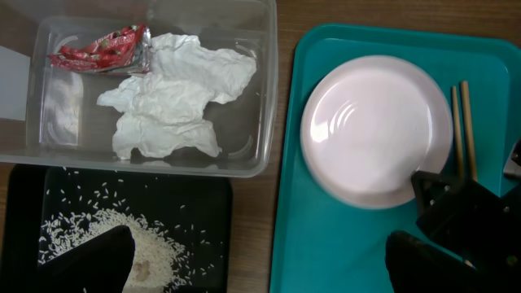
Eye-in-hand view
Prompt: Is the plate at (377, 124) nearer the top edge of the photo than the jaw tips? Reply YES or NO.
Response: YES.

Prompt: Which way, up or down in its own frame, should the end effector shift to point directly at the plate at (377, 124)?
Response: Move down.

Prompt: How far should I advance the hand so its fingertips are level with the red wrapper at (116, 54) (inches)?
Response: Approx. 10.4 inches.

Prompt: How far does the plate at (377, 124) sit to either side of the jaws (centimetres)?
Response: 15.2 centimetres to the right, more or less.

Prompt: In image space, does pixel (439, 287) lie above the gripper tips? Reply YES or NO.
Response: NO.

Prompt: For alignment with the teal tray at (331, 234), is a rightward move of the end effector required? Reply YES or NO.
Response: YES

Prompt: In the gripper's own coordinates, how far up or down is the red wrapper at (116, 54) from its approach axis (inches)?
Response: Move 1.3 inches up.

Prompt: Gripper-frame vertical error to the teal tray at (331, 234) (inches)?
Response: It's 7.2 inches down in the gripper's frame.

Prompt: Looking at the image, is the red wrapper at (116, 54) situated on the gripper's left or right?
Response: Left!

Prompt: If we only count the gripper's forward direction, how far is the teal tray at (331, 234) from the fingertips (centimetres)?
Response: 19.0 centimetres more.

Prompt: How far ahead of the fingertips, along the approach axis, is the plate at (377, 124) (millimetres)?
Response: It's 254 millimetres.

